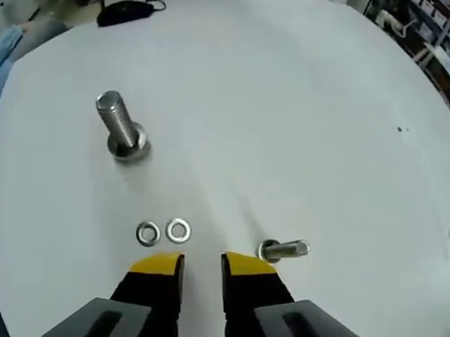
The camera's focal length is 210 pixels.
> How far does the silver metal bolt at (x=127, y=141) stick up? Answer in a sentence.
The silver metal bolt at (x=127, y=141) stands 6.6 centimetres high.
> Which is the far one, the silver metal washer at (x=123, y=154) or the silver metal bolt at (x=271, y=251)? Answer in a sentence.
Of the silver metal washer at (x=123, y=154) and the silver metal bolt at (x=271, y=251), the more remote from the camera is the silver metal washer.
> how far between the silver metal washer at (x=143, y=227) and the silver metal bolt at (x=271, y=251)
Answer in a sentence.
The actual distance between the silver metal washer at (x=143, y=227) and the silver metal bolt at (x=271, y=251) is close to 9.7 centimetres.
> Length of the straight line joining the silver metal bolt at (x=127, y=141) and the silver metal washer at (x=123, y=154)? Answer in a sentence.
The distance separating the silver metal bolt at (x=127, y=141) and the silver metal washer at (x=123, y=154) is roughly 1.3 centimetres.
